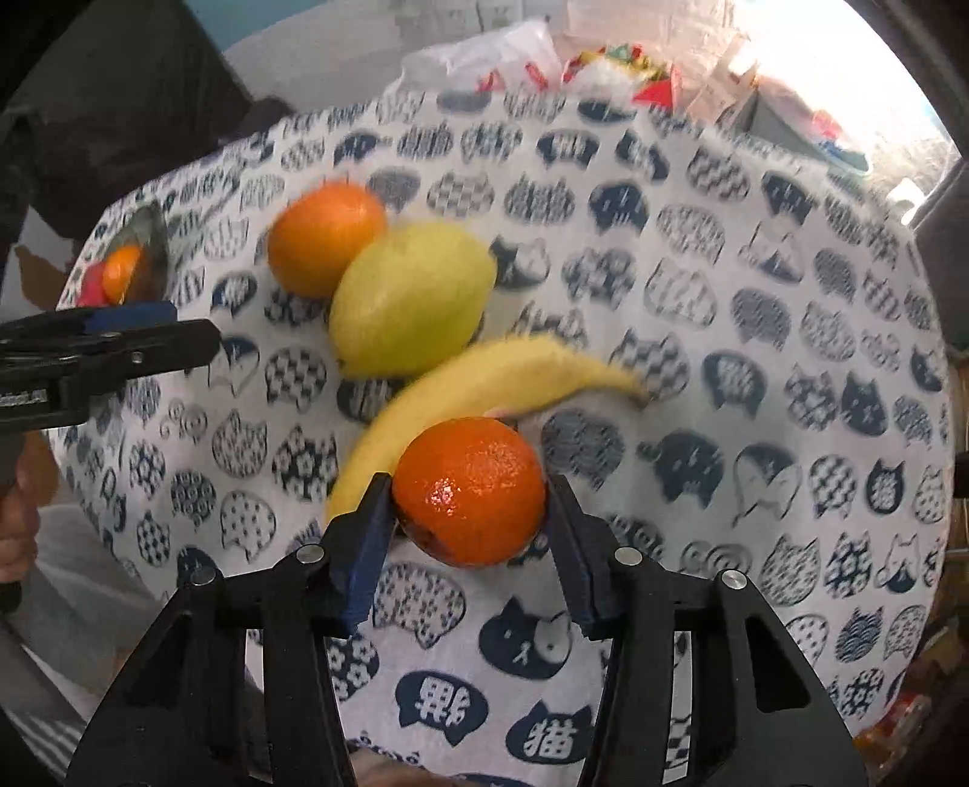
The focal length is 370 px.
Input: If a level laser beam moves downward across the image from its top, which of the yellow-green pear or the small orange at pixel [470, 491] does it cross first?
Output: the yellow-green pear
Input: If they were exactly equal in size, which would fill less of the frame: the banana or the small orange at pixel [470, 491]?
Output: the banana
